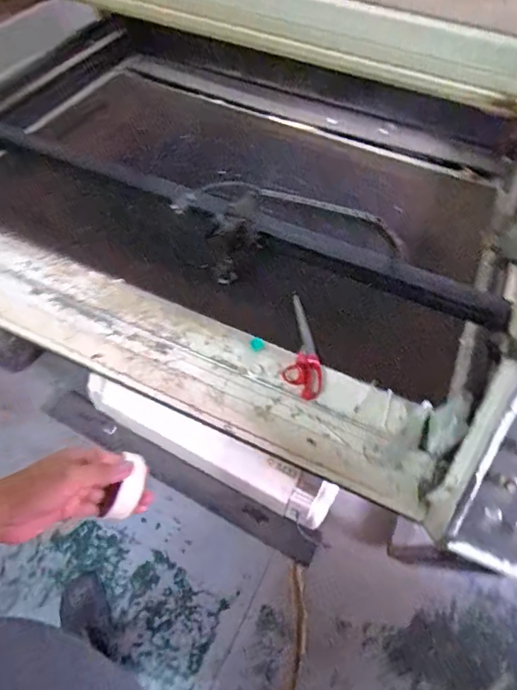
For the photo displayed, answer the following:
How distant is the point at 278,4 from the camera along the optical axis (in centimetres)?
87.9

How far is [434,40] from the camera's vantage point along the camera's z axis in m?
1.01

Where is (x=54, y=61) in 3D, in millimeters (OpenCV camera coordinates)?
(-613, -849, 1337)

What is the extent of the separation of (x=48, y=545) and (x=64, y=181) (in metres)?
1.15

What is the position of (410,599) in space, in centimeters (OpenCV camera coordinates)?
(46.6, 78.1, 136.7)

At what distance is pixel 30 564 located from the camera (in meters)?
1.44

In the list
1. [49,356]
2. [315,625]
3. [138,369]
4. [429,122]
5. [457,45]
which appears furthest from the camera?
[49,356]

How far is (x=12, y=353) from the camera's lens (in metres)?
1.79

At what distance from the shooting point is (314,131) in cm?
137.7

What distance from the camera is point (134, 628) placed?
136.7 centimetres

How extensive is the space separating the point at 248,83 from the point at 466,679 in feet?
6.19

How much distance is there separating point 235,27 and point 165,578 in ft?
5.04

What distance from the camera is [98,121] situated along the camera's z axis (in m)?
1.43

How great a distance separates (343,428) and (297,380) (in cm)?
11.5

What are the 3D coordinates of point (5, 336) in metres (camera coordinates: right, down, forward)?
(-1.028, -0.036, 1.810)

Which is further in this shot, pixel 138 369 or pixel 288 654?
pixel 288 654

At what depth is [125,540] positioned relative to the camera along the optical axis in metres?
1.50

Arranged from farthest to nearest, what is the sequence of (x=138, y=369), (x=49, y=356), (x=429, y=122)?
(x=49, y=356) > (x=429, y=122) > (x=138, y=369)

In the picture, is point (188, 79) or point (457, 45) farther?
point (188, 79)

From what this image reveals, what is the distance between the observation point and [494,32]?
3.335 ft

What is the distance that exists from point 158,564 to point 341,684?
66.8 centimetres

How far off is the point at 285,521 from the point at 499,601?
2.423 feet

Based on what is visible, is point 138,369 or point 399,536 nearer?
point 138,369
